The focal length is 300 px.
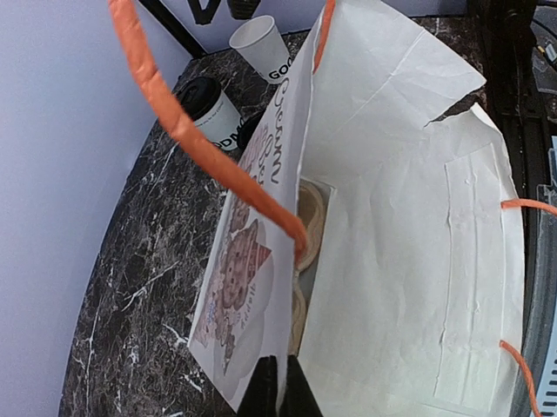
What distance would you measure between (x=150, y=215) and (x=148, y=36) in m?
0.501

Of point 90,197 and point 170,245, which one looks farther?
point 90,197

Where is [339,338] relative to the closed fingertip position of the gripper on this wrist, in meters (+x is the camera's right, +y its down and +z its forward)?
(0.065, 0.072, 0.177)

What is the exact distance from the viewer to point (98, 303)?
1.763ft

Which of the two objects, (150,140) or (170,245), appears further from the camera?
(150,140)

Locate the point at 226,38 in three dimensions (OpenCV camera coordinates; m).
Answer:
(-0.123, -0.472, 0.727)

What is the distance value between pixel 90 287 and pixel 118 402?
10.55 inches

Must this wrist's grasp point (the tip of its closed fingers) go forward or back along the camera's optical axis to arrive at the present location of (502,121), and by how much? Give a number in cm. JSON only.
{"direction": "forward", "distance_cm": 20.0}

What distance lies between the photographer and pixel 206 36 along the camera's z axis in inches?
28.98

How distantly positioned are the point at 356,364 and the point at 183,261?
0.313 meters

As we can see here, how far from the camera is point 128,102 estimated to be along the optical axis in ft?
2.162

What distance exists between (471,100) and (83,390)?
2.863 feet

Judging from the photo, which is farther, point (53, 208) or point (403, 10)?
point (53, 208)

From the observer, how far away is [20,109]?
17.30 inches

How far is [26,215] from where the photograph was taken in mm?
482

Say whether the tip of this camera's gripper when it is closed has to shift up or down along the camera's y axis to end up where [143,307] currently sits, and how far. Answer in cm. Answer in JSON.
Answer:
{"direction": "down", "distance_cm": 11.5}

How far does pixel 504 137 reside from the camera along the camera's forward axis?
28.6 cm

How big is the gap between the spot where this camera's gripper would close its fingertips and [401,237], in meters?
0.214

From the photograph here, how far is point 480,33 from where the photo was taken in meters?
0.349

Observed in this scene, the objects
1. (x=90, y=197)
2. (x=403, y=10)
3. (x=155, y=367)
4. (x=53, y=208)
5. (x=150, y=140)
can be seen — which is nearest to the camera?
(x=155, y=367)

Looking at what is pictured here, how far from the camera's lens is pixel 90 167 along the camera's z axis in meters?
0.601

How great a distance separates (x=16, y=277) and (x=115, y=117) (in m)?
0.439

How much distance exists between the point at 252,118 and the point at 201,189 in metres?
0.149

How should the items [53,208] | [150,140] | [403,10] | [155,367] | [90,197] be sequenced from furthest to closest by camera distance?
[150,140], [90,197], [53,208], [403,10], [155,367]

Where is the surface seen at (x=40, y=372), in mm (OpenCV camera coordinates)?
(-555, 392, 492)

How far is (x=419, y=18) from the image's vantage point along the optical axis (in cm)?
42.6

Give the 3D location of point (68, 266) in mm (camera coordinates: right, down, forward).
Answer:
(-467, 131, 570)
